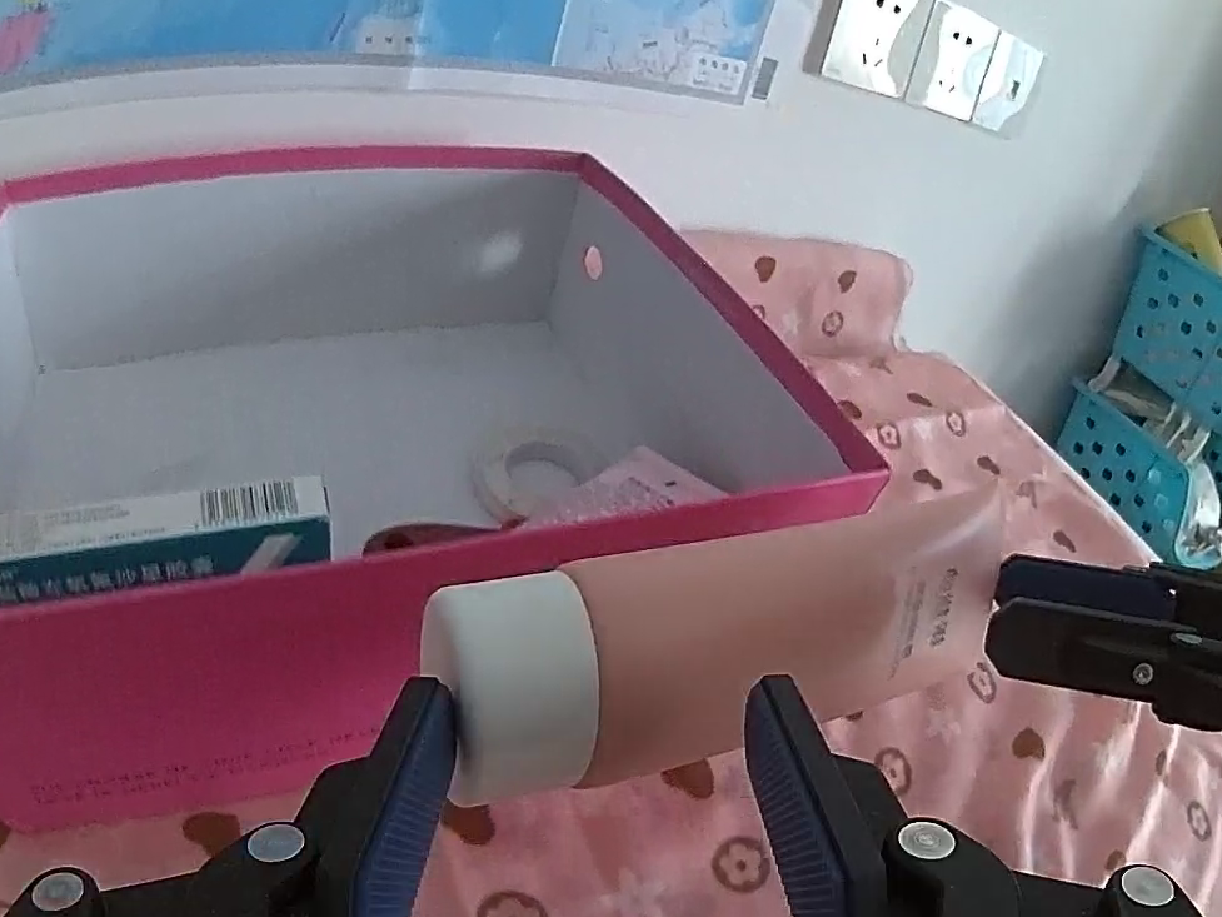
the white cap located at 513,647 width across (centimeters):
2.3
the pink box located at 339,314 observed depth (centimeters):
37.3
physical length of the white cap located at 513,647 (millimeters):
36
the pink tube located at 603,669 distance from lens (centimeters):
12.1
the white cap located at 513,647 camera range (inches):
4.6
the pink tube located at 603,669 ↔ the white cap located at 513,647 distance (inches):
0.6
